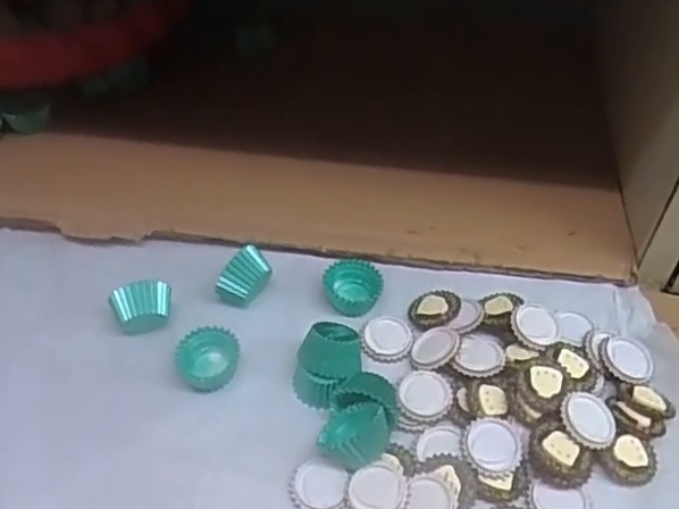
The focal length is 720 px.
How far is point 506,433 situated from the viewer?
34.0 centimetres

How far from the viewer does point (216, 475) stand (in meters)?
0.338

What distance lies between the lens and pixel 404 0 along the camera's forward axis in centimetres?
71.8

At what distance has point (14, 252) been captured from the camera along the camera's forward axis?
16.95 inches

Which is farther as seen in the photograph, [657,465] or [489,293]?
[489,293]

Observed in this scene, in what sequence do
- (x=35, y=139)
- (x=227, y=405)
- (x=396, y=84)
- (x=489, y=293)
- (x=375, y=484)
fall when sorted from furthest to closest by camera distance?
(x=396, y=84) > (x=35, y=139) > (x=489, y=293) > (x=227, y=405) > (x=375, y=484)

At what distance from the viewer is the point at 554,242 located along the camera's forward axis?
0.429 m

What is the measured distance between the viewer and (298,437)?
0.352 metres

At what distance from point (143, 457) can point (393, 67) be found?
500 mm

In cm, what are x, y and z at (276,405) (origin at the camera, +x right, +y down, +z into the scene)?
(-3.2, 7.7, 36.7)

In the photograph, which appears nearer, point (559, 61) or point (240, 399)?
point (240, 399)

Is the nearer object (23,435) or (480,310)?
(23,435)

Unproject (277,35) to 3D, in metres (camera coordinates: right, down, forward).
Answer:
(-0.057, -0.203, 0.668)

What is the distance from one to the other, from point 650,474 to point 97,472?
0.847 ft

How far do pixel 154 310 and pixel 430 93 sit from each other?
44.8 centimetres

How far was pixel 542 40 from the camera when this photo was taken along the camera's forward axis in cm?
73.8

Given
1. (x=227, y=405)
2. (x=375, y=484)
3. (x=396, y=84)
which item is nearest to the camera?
(x=375, y=484)

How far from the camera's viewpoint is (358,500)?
323mm

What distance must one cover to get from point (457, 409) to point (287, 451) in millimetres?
86

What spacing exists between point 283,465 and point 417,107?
47.6cm

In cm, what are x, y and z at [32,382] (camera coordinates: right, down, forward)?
(-15.7, 6.5, 36.9)

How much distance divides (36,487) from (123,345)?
85 millimetres

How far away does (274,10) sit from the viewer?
2.173 ft
